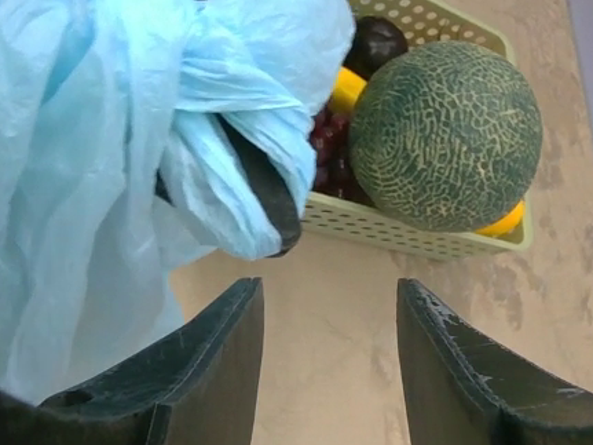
At what distance from the camera does the spot at x=571, y=361 appear?
1. 2240 mm 2. 4390 mm 3. 583 mm 4. 1143 mm
3
Work out whether the spot at x=443, y=124 or the spot at x=313, y=418 is the more distant one.
1. the spot at x=443, y=124 2. the spot at x=313, y=418
2
Depth reading at the spot at x=573, y=303?
1. 200 mm 2. 607 mm 3. 114 mm 4. 348 mm
2
How much farther from the camera is the spot at x=145, y=241 than the spot at x=462, y=372?
1. 41 mm 2. 80 mm 3. 157 mm
2
What depth would a depth sensor at the camera report for the spot at x=167, y=396?
1. 77 mm 2. 47 mm
1
